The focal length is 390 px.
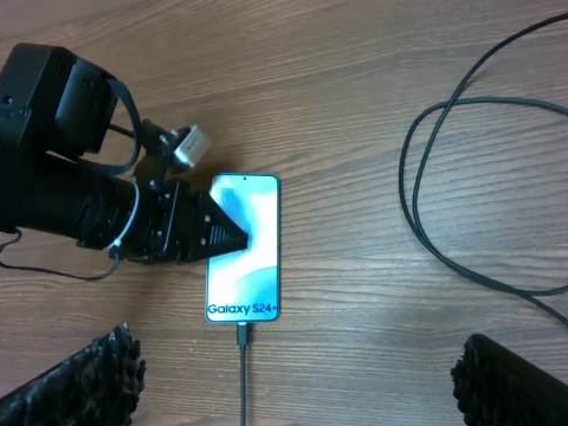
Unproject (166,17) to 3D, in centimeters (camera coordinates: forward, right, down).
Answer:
(53.2, -16.0, -26.8)

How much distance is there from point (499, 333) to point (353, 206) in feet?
0.599

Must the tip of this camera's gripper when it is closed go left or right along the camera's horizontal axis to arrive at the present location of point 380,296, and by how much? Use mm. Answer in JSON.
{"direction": "right", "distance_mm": 92}

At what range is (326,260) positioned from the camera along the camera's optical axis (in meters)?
0.404

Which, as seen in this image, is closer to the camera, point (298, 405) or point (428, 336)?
point (428, 336)

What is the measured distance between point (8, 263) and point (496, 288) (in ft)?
2.002

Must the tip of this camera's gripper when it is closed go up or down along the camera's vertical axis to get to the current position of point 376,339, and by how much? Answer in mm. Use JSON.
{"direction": "down", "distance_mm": 90}

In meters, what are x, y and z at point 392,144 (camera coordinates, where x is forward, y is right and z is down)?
(0.400, 0.115, -0.072)

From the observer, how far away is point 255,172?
1.469 feet

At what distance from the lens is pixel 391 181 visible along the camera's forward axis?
39.5 cm

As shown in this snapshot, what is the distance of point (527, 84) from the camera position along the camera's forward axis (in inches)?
14.41

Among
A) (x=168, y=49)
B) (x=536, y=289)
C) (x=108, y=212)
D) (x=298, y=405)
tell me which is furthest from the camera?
(x=168, y=49)

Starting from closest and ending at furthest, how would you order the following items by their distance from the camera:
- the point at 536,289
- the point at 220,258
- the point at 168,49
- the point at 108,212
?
the point at 108,212 → the point at 536,289 → the point at 220,258 → the point at 168,49

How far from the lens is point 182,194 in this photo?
0.334 meters

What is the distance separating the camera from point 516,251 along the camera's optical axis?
34.6 cm

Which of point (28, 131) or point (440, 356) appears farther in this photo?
point (440, 356)

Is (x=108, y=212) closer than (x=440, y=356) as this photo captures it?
Yes

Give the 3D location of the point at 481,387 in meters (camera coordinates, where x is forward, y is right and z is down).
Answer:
(0.082, 0.043, 0.038)

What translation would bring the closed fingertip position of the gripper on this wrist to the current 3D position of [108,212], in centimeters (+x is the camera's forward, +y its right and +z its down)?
(20.3, -13.8, -3.5)

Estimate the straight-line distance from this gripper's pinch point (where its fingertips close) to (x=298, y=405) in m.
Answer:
0.335

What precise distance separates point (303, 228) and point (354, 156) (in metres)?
0.095

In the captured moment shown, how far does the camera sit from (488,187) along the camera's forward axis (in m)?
0.363

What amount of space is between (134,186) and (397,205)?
0.248 m

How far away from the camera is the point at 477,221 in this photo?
36.1 centimetres

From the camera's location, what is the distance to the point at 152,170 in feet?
1.153

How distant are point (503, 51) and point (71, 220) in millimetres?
425

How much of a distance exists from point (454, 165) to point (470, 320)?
0.151 m
